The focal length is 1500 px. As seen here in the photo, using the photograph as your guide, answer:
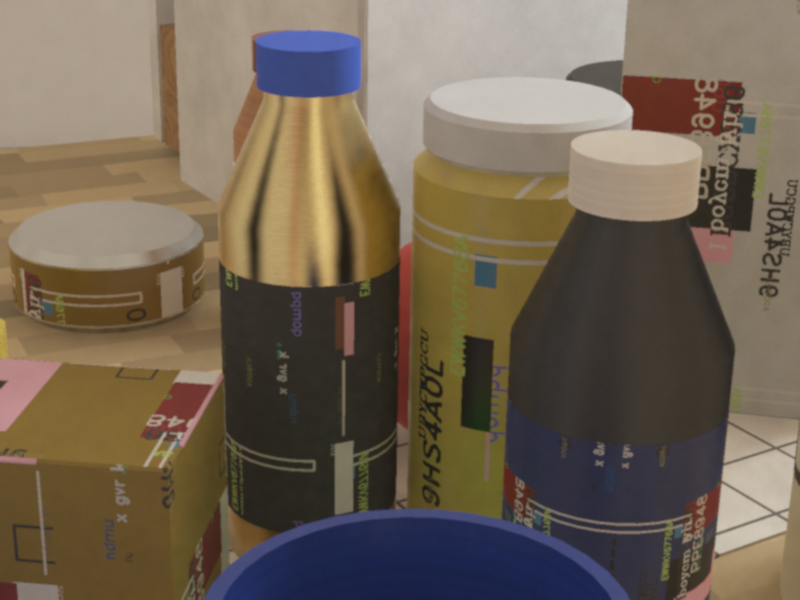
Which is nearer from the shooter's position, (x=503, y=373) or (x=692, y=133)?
(x=503, y=373)

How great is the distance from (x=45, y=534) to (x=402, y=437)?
196 millimetres

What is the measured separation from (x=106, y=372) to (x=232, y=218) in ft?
0.185

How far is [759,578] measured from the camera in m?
0.468

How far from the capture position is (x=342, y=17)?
659 millimetres

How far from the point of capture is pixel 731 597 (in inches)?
18.02

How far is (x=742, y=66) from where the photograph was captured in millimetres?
528

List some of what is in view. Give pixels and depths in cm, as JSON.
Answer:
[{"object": "can", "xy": [107, 266], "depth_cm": 62.9}]

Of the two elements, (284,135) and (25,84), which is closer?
(284,135)

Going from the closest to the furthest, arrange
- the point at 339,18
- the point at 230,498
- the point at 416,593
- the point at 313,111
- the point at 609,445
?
1. the point at 416,593
2. the point at 609,445
3. the point at 313,111
4. the point at 230,498
5. the point at 339,18

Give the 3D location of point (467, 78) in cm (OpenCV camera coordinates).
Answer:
(3.1, -10.1, 68.3)

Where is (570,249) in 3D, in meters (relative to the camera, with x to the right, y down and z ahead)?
(0.040, -0.012, 0.350)

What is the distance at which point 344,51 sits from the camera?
1.376ft

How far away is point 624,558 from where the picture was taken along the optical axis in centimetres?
35.6

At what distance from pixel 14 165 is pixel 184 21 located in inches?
5.74

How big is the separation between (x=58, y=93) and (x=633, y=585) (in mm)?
3573

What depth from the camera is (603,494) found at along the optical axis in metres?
0.350

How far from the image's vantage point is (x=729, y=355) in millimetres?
353
